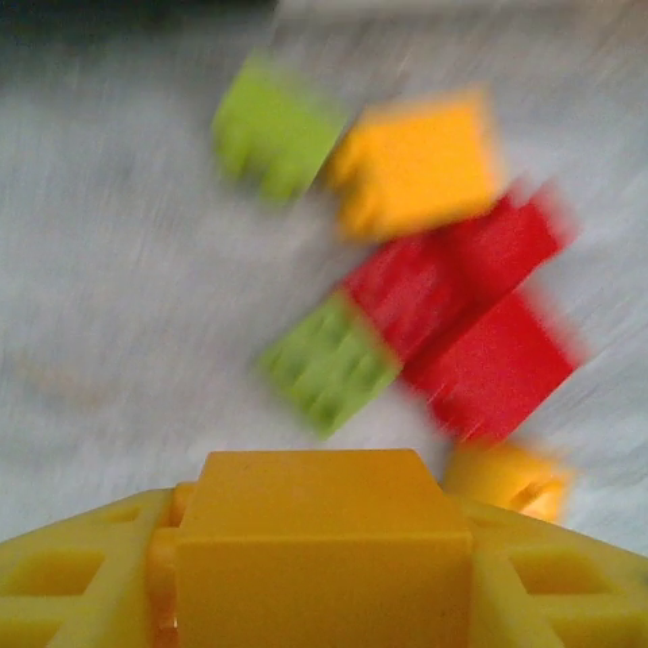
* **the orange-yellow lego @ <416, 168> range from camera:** 15 centimeters
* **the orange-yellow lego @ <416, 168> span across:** 3 centimeters
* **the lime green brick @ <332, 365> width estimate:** 3 centimeters
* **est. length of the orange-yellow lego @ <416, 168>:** 5 centimeters
